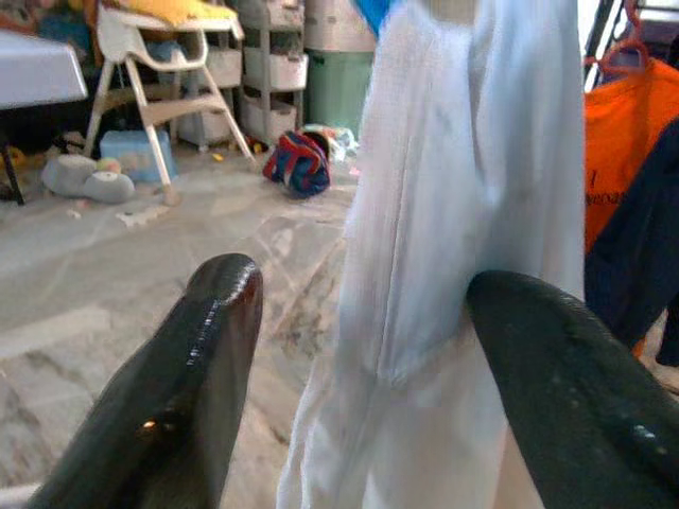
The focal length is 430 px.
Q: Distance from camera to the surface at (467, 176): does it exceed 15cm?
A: no
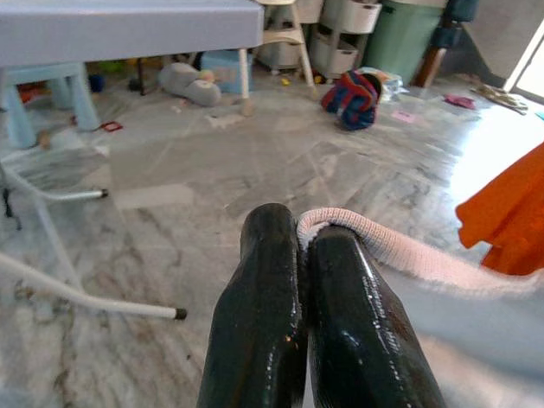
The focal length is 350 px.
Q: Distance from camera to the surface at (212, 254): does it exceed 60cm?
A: yes
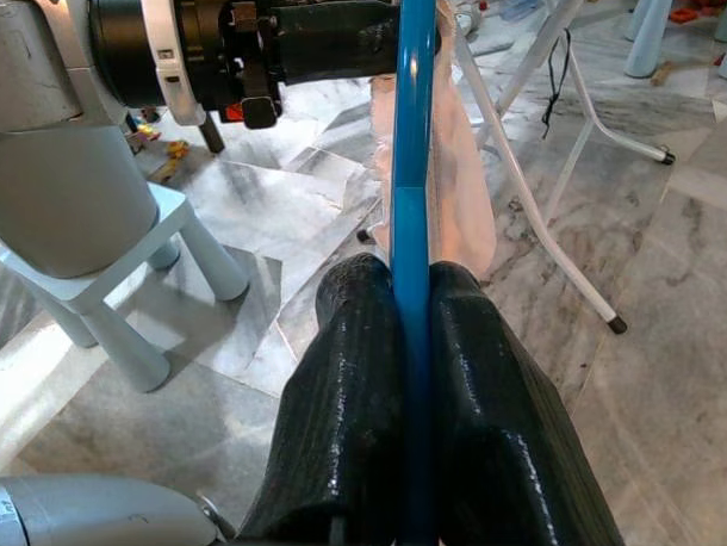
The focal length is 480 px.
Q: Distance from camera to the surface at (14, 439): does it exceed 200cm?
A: no
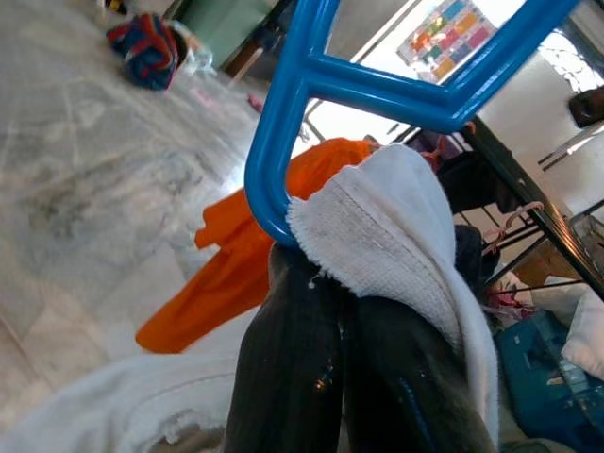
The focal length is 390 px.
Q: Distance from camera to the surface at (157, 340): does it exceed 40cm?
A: yes
